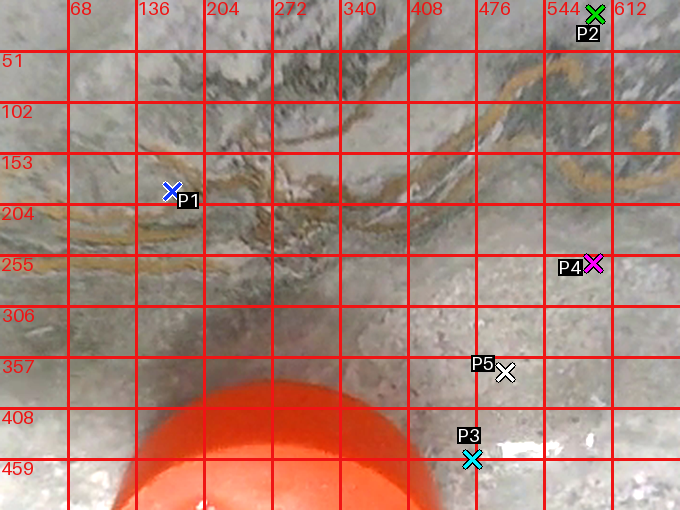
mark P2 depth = 9.8 cm
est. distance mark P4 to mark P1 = 6.0 cm
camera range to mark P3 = 11.5 cm
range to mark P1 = 10.2 cm
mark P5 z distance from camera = 11.1 cm
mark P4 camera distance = 10.7 cm
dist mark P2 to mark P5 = 5.0 cm
